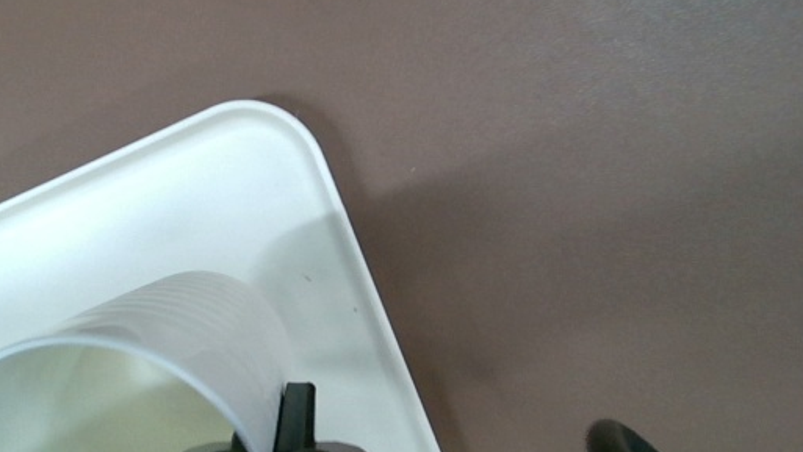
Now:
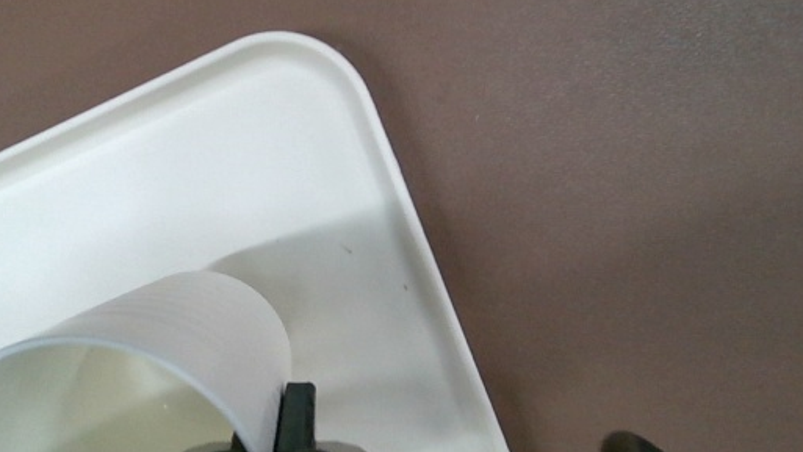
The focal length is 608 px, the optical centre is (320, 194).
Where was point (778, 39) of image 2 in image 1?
[655, 109]
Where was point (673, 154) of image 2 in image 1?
[572, 201]
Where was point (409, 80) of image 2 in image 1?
[357, 137]
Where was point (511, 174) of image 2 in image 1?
[440, 217]
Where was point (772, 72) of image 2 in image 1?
[651, 135]
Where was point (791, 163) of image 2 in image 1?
[665, 210]
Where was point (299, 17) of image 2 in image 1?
[266, 83]
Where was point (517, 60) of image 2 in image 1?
[445, 122]
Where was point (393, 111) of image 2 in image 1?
[344, 163]
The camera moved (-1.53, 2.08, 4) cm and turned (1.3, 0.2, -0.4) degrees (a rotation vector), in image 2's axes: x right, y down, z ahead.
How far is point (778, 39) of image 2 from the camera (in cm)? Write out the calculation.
In image 1: (655, 109)
Lens distortion: small
Corrected for the turn = (655, 109) rotated by (-1.3, -0.2, 0.4) degrees = (652, 125)
Disparity in x = 652 - 778 = -126 px
Pixels from centre = 652 - 320 = 332 px
Depth = (focal length * move right - pixels from centre * move ahead) / disparity = (608 * (-1.53) - 332 * 4) / (-126) = (-930.24 - 1328) / (-126) = -2258.24 / (-126) = 17.9 cm
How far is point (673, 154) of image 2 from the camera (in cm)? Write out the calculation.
In image 1: (572, 201)
Lens distortion: small
Corrected for the turn = (572, 201) rotated by (-1.3, -0.2, 0.4) degrees = (570, 217)
Disparity in x = 570 - 673 = -103 px
Pixels from centre = 570 - 320 = 250 px
Depth = (focal length * move right - pixels from centre * move ahead) / disparity = (608 * (-1.53) - 250 * 4) / (-103) = (-930.24 - 1000) / (-103) = -1930.24 / (-103) = 18.7 cm
